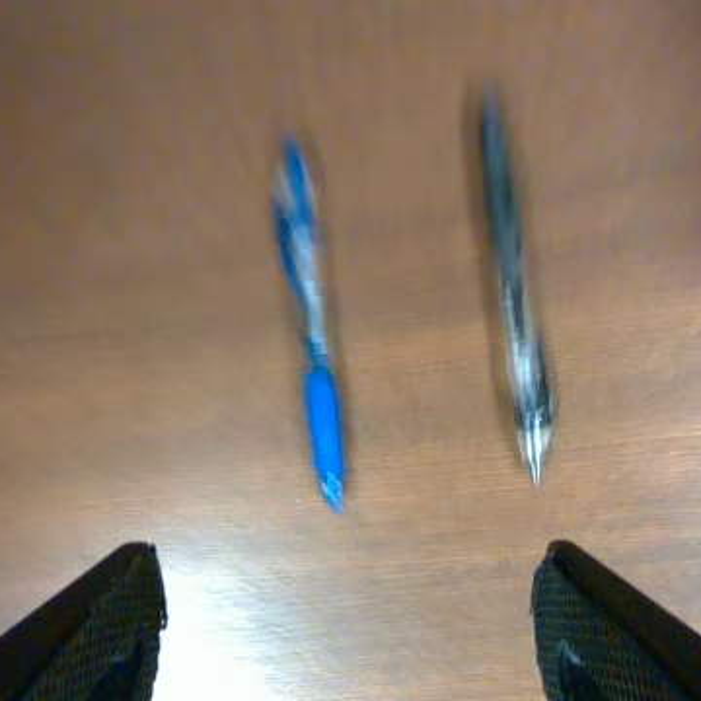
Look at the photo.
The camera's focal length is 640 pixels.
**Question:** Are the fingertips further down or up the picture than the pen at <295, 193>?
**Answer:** In the picture, the fingertips appear further down.

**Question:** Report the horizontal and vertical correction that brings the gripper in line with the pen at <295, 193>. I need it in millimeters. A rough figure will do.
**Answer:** Correction is 25 millimetres to the left and 20 millimetres up.

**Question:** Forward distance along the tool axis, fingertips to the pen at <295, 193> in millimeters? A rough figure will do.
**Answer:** I'd say 174 millimetres.

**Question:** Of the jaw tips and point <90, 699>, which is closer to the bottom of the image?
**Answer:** Point <90, 699> is nearer the bottom of the image than the jaw tips.

